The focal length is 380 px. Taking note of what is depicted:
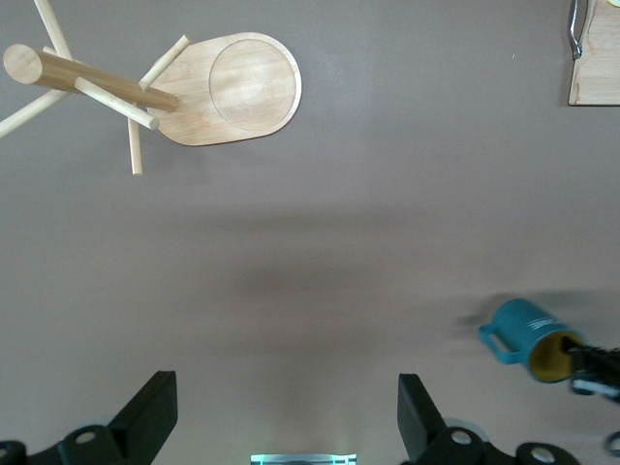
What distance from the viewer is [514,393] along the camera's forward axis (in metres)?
0.66

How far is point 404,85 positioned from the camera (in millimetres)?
522

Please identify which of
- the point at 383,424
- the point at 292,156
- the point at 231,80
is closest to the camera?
the point at 231,80

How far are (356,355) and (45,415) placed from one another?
0.55 meters

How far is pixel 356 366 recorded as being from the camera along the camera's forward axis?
0.64 meters

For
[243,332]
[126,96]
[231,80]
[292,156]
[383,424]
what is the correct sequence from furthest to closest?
[383,424] → [243,332] → [292,156] → [231,80] → [126,96]

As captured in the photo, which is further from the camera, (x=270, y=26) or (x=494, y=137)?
(x=494, y=137)

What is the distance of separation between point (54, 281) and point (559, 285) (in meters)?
0.81

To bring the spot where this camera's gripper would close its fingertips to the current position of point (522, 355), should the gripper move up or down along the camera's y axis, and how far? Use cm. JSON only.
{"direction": "down", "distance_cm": 9.4}

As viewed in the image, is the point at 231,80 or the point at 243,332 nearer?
the point at 231,80

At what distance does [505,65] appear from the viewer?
20.43 inches

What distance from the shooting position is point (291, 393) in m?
0.65

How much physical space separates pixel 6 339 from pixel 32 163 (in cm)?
29.8

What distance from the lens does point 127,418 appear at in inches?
4.54

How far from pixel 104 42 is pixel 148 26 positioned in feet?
0.21

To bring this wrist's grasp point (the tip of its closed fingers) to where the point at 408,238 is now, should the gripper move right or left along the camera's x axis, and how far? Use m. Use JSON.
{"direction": "right", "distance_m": 0.158}

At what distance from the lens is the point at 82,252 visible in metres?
0.57

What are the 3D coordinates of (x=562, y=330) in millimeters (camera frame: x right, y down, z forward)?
(318, 120, 475)

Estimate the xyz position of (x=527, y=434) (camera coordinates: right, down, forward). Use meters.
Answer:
(0.396, 0.365, 0.687)

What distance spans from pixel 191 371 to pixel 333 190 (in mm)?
386

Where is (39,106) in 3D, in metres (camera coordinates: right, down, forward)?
(-0.235, -0.112, 0.320)

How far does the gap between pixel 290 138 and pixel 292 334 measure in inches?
12.33

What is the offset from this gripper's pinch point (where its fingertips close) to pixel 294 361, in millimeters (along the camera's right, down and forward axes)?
(-20, 149, 468)

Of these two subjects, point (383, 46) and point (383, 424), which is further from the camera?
point (383, 424)

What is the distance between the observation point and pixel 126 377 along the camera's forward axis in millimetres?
630

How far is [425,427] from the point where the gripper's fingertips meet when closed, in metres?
0.07

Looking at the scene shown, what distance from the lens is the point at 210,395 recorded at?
0.64 meters
